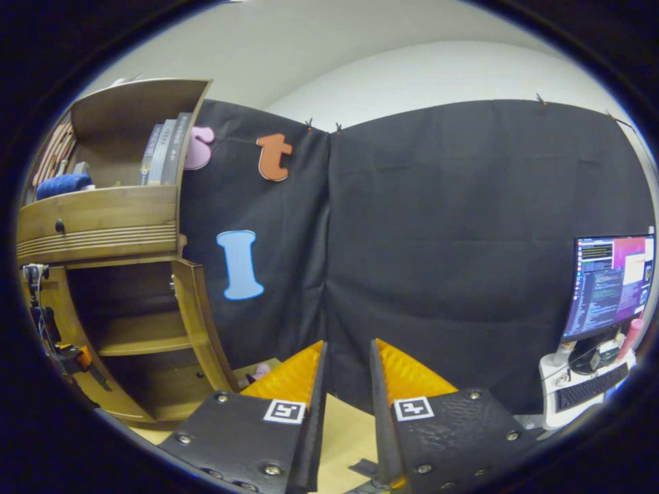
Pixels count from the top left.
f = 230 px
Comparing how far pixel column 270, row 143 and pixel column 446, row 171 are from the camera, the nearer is pixel column 446, row 171.
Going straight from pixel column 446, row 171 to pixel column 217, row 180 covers 867 millimetres.
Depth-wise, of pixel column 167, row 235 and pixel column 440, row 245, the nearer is pixel column 167, row 235.
